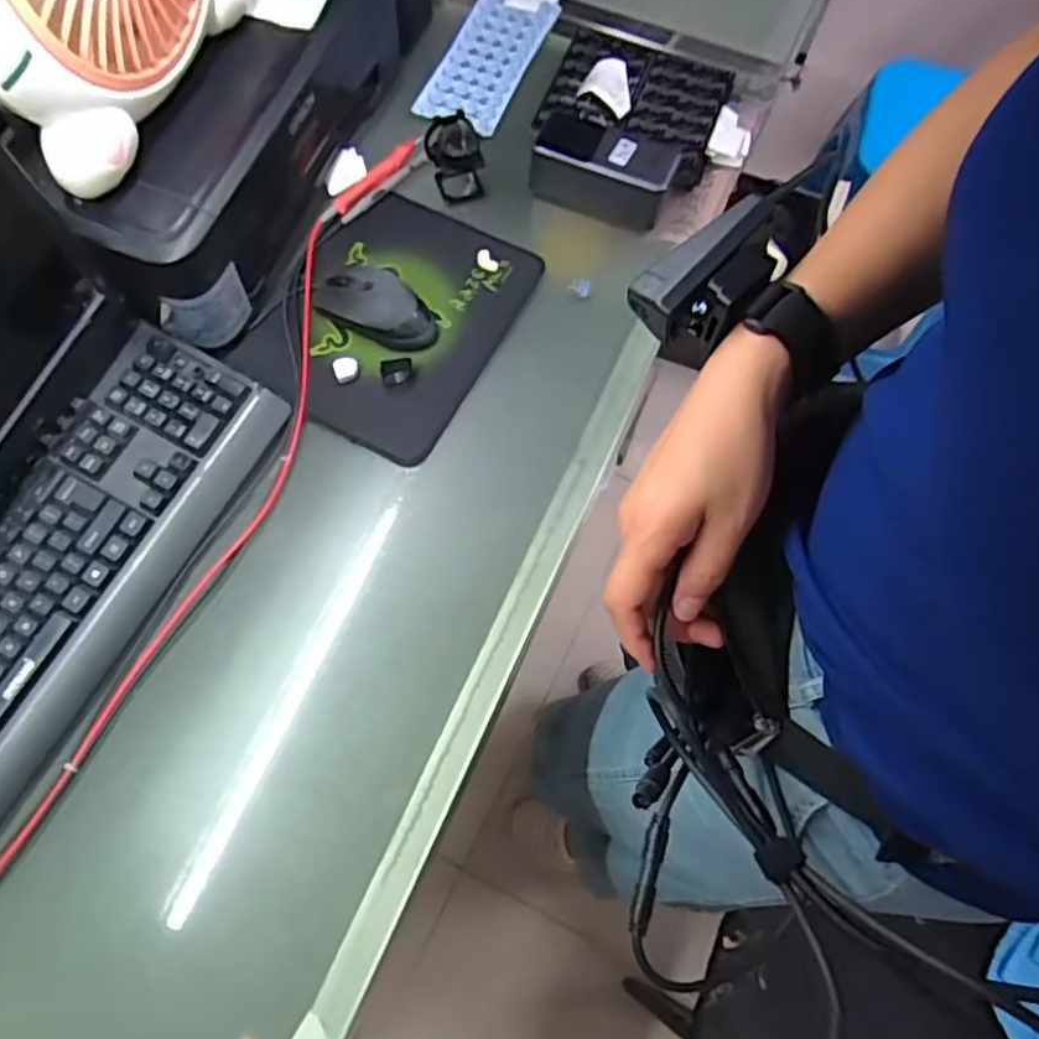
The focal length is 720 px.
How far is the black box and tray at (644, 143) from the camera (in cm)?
70.1
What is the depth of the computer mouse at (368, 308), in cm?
64.3
